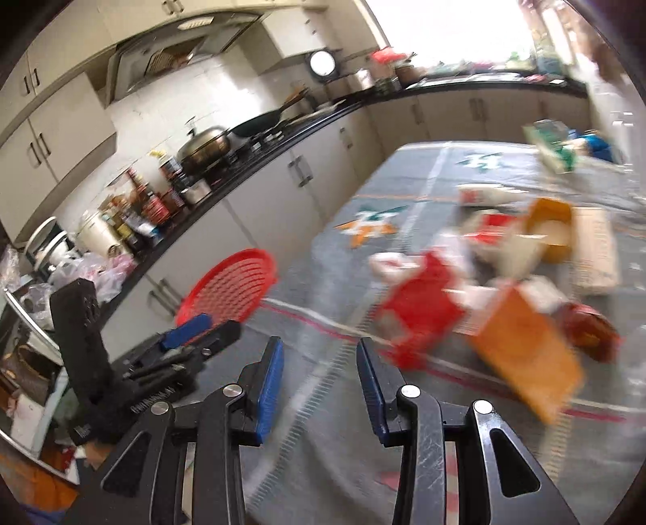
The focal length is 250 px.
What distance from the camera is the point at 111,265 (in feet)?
1.94

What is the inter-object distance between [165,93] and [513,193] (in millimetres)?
1614

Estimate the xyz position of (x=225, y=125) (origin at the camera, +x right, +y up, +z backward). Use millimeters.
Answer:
(-580, 951, -1242)

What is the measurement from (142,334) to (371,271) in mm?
818

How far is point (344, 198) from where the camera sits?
4.377 feet

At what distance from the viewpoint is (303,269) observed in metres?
0.33

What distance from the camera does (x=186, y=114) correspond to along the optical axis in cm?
104.9

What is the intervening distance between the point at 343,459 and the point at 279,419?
0.07m

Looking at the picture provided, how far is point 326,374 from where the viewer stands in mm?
209

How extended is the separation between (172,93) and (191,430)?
1.63m

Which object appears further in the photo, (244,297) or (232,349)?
(244,297)

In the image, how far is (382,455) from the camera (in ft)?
0.46

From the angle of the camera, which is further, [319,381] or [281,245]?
[281,245]

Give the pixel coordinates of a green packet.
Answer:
(551,145)

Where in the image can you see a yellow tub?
[551, 225]

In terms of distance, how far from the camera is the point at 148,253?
2.256ft

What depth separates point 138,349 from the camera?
19.1 centimetres

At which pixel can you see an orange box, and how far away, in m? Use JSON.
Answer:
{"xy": [525, 355], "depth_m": 0.104}

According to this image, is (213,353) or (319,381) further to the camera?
(319,381)

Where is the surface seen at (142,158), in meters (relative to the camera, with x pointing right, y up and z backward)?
(-0.928, 0.637, -0.946)
